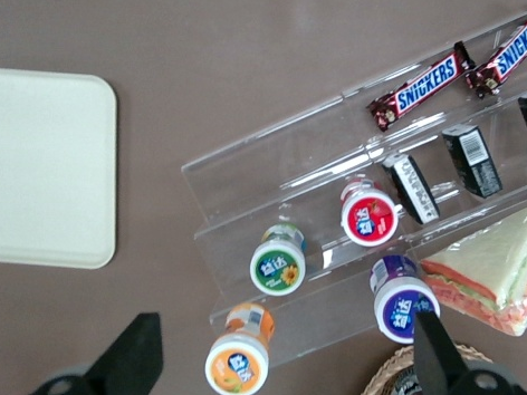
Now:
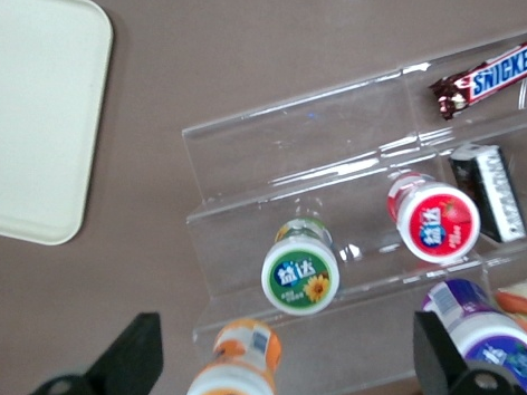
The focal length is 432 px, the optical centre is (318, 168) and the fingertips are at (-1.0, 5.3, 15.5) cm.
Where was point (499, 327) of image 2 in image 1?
[406, 285]
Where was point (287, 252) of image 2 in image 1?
[265, 252]
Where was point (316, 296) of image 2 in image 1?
[290, 280]
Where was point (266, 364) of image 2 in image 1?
[260, 331]
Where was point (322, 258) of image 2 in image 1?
[290, 253]
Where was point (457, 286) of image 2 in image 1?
[389, 260]
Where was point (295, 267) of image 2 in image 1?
[272, 262]
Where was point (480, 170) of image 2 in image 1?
[398, 174]
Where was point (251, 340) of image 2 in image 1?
[249, 317]
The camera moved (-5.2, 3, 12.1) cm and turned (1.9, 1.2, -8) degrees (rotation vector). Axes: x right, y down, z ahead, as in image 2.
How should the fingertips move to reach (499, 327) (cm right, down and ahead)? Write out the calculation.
In image 1: (406, 285)
Lens distortion: small
Corrected for the turn = (406, 285) rotated by (-1.9, -1.2, 8) degrees = (379, 311)
Disparity in x = 379 - 499 = -120 px
Pixels from centre = 379 - 318 = 61 px
Depth = (focal length · move right - pixels from centre · move ahead) / disparity = (432 · (-5.2) - 61 · 12.1) / (-120) = (-2246.4 - 738.1) / (-120) = -2984.5 / (-120) = 24.9 cm
Right of the camera ≈ 10.5 cm
Down from the camera ≈ 9.3 cm
Offset = (right, down, depth) - fingertips = (10.5, 9.3, 24.9) - (-1.0, 5.3, 15.5) = (11.5, 4.0, 9.4) cm
Would closing now pinch that exact spot? no
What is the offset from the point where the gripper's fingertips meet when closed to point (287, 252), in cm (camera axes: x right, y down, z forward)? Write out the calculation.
In image 1: (265, 252)
Lens distortion: small
Corrected for the turn = (265, 252) rotated by (-1.9, -1.2, 8) degrees = (243, 258)
Disparity in x = 243 - 287 = -44 px
Pixels from centre = 243 - 318 = -75 px
Depth = (focal length · move right - pixels from centre · move ahead) / disparity = (432 · (-5.2) - (-75) · 12.1) / (-44) = (-2246.4 - (-907.5)) / (-44) = -1338.9 / (-44) = 30.4 cm
Right of the camera = (x - centre x) · depth / focal length = (287 - 318) · 30.4 / 432 = -2.2 cm
Down from the camera = (y - centre y) · depth / focal length = (252 - 168) · 30.4 / 432 = 5.9 cm
Offset = (right, down, depth) - fingertips = (-2.2, 5.9, 30.4) - (-1.0, 5.3, 15.5) = (-1.2, 0.6, 14.9) cm
Would closing now pinch that exact spot? no
